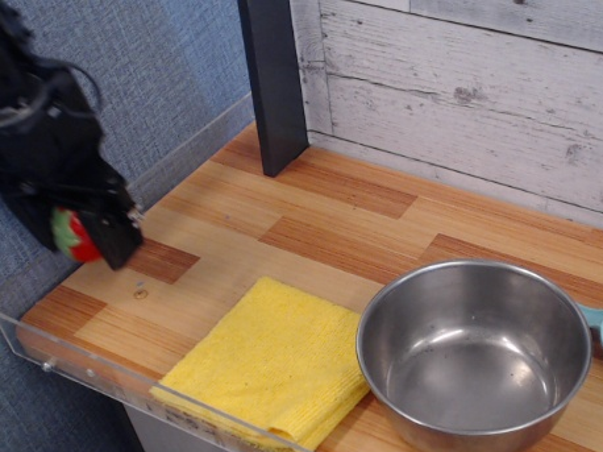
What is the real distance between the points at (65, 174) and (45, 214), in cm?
6.0
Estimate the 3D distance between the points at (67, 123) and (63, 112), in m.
0.006
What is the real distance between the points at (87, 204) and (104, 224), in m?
0.013
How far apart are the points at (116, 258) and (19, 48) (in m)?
0.123
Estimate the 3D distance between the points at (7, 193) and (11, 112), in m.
0.076
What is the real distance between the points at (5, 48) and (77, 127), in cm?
5.5
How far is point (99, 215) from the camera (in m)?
0.432
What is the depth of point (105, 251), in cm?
45.4
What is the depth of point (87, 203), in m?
0.433
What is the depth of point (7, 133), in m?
0.404
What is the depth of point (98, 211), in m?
0.430
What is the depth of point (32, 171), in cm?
42.5
